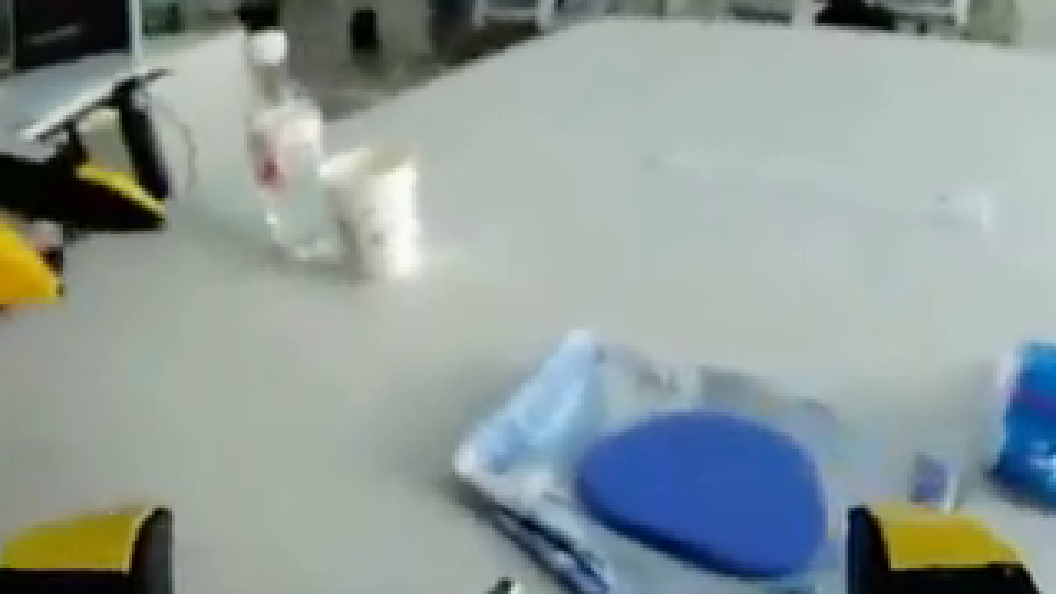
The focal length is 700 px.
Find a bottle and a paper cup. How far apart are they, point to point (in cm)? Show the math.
Bottle: pixel (282, 110), depth ≈ 50.7 cm
Paper cup: pixel (371, 183), depth ≈ 46.6 cm
Gap in the image plane ≈ 9.6 cm
Depth gap = 50.7 - 46.6 = 4.1 cm
Total distance = √(gap in the image plane² + depth gap²) = √(9.6² + 4.1²) = 10.4 cm
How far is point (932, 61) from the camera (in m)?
0.80
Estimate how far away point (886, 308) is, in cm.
36.9
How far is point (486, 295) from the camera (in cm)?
45.8
